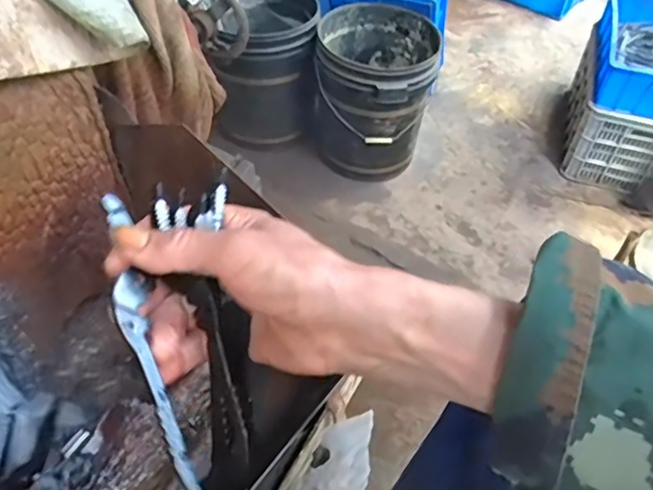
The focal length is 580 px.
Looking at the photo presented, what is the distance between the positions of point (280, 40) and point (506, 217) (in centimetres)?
88.5

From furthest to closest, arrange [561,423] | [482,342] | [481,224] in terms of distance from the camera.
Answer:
[481,224] → [482,342] → [561,423]

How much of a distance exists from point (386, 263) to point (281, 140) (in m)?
0.577

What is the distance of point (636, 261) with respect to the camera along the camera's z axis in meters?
1.661

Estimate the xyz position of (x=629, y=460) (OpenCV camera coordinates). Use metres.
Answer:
(0.133, 0.095, 0.256)

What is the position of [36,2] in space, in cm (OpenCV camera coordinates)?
(-22.6, -18.9, 44.6)

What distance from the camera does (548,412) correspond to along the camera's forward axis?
261 mm

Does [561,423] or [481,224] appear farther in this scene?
[481,224]

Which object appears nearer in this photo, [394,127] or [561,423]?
[561,423]

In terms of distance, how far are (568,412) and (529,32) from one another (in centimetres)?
273.2

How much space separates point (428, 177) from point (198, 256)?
1.732m

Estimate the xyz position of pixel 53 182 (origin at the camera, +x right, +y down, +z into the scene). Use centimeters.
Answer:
(-24.6, -5.6, 52.1)

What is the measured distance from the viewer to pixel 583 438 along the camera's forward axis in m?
0.261

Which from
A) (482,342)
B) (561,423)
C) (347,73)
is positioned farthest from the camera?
(347,73)

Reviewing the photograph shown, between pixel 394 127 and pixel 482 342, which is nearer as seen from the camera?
pixel 482 342

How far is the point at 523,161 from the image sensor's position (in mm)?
2003

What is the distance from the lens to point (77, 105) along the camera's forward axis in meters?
0.503

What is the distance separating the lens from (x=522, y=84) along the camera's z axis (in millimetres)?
2406

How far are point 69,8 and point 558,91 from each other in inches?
88.65

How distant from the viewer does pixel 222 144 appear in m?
1.964

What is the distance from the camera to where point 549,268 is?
0.282 m

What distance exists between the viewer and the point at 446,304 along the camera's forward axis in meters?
0.292

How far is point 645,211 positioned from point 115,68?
1796 millimetres
